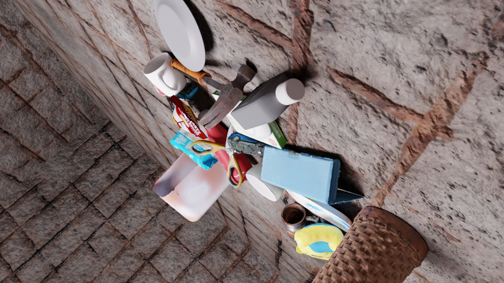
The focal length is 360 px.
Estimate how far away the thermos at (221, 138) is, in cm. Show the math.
Edge pixels: (199, 113), (247, 179)
True span across the view ≈ 23.8 cm
Apparent span = √((247 − 199)² + (179 − 113)²) = 82 px
Depth = focal length × true span / apparent span = 360 × 23.8 / 82 = 104.5 cm
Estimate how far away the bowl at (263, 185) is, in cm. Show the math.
Edge pixels: (250, 168), (278, 199)
True span across the view ≈ 11.6 cm
Apparent span = √((278 − 250)² + (199 − 168)²) = 42 px
Depth = focal length × true span / apparent span = 360 × 11.6 / 42 = 99.4 cm
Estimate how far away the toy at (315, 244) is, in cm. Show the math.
Edge pixels: (294, 236), (343, 236)
True span across the view ≈ 13.7 cm
Apparent span = 343 − 294 = 49 px
Depth = focal length × true span / apparent span = 360 × 13.7 / 49 = 100.7 cm
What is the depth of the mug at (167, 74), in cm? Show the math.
Edge pixels: (152, 58), (178, 92)
True span across the view ≈ 11.2 cm
Apparent span = √((178 − 152)² + (92 − 58)²) = 43 px
Depth = focal length × true span / apparent span = 360 × 11.2 / 43 = 93.8 cm
